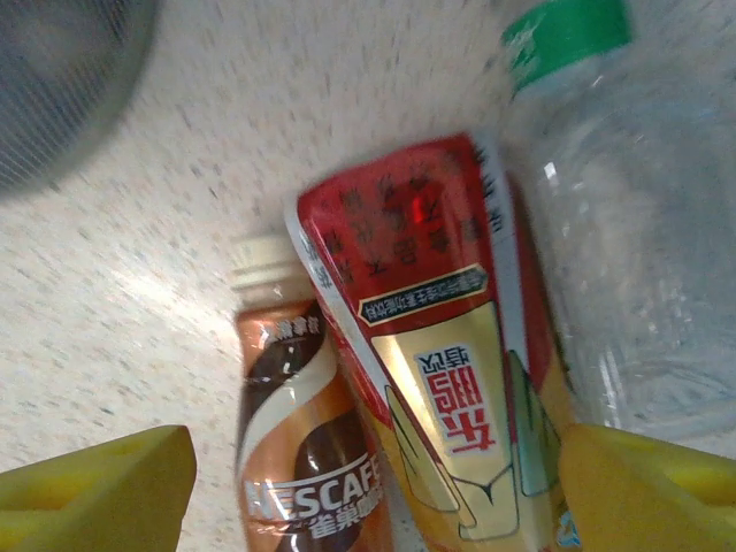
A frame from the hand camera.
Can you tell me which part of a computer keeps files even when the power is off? The storage drive
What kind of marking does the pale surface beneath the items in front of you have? Small darker flecks
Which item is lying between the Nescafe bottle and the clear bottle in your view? The red and gold drink container
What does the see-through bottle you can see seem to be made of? It seems to be made of clear plastic.
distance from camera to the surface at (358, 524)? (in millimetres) About 158mm.
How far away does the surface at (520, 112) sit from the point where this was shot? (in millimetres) About 171mm.
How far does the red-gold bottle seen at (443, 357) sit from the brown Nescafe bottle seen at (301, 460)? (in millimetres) About 65mm.
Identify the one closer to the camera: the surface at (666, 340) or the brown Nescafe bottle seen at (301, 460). The brown Nescafe bottle seen at (301, 460).
